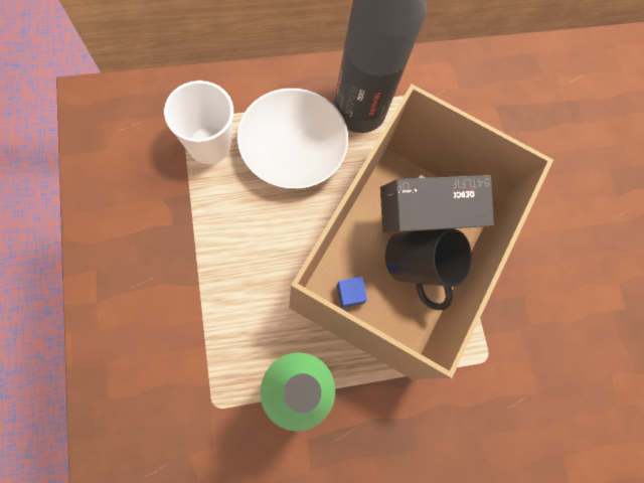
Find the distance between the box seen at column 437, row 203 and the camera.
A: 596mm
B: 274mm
A
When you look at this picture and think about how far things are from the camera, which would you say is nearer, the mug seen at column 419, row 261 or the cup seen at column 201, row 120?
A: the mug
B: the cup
A
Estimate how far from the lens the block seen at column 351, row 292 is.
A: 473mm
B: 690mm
B
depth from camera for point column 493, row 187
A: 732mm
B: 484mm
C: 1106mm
A
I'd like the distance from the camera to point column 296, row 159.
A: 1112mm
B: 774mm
B
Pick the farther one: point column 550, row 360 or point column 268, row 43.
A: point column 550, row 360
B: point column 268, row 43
B
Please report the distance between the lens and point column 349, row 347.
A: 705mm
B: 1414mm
A
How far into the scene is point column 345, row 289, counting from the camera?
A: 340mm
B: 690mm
B
